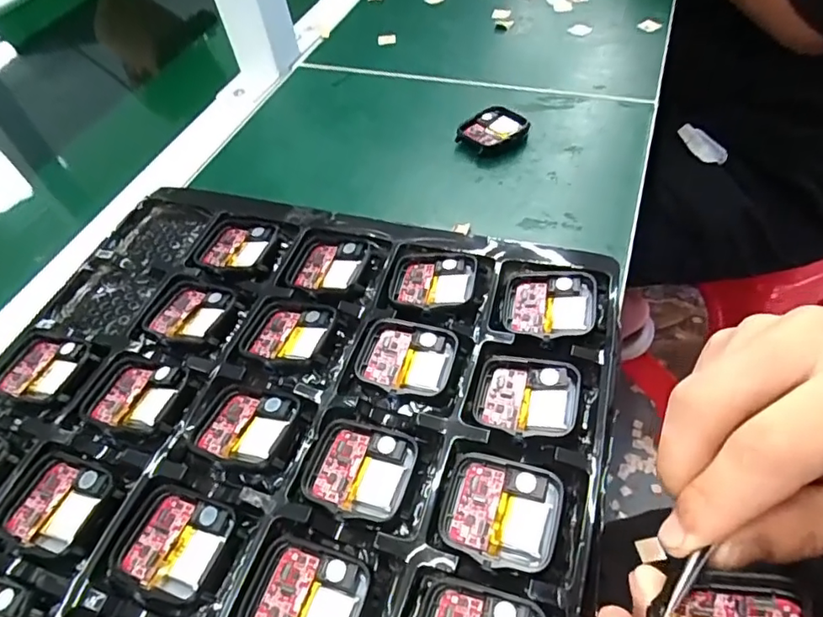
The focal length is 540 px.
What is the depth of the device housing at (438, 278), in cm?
27.0
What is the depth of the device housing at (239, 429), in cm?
23.0
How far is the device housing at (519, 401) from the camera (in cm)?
22.9
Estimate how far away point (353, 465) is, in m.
0.21
